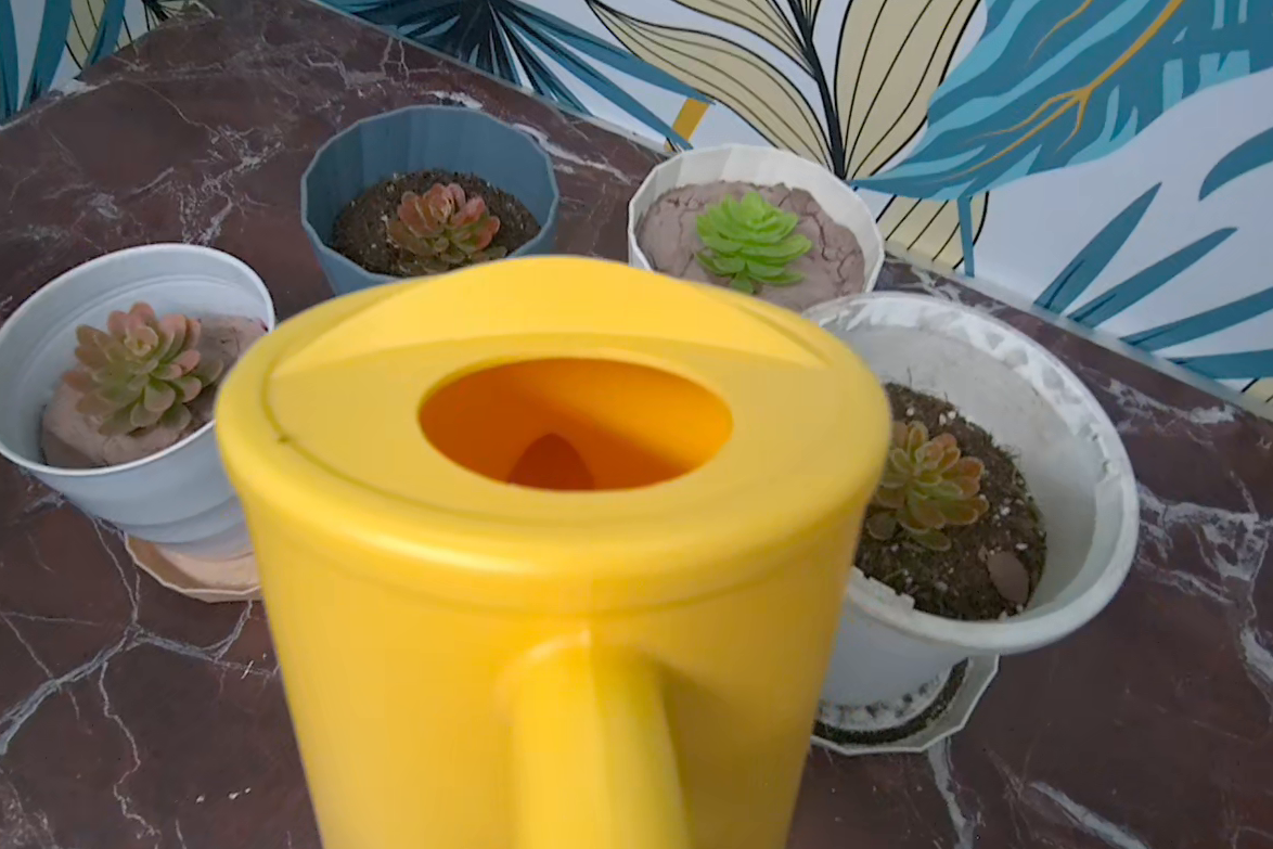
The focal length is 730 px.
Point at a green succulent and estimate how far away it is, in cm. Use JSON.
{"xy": [747, 232], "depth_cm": 39.3}
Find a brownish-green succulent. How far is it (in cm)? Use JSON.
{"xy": [927, 493], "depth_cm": 32.6}
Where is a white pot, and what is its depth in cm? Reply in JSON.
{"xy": [168, 498], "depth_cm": 33.2}
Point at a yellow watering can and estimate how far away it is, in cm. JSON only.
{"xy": [552, 408], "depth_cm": 11.9}
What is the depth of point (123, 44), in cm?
71.1
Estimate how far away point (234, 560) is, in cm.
40.8
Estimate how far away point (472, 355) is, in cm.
10.9
